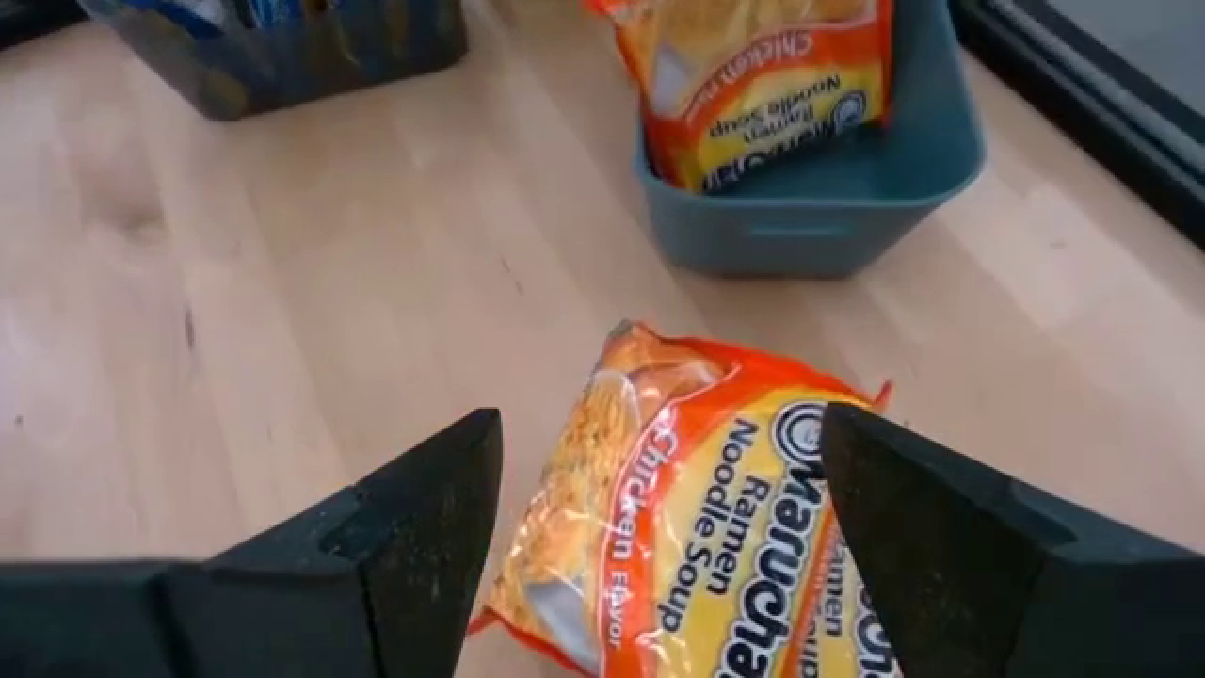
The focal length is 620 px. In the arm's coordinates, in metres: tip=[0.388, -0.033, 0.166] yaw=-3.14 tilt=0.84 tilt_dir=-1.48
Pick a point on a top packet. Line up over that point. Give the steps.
Top packet: pixel (733, 500)
Going straight down, the gripper lands at: (664, 539)
Gap right in the picture ≈ 0.022 m
Gap up in the picture ≈ 0.010 m
Picture right, in the arm's axes = (cos(yaw), sin(yaw)) = (cos(-3.14), sin(-3.14)) = (-1.000, -0.002)
Picture up, in the arm's axes = (-sin(yaw), cos(yaw)) = (0.002, -1.000)
Move = gap right · picture right + gap up · picture up = 0.022 · (-1.000, -0.002) + 0.010 · (0.002, -1.000) = (-0.022, -0.010) m
New position = tip + move = (0.388, -0.033) + (-0.022, -0.010) = (0.366, -0.043) m
Distance to move = √((-0.022)² + (-0.010)²) = 0.024 m
Lined up before moving (within 0.02 m)? 0.024 ≥ 0.02, so no
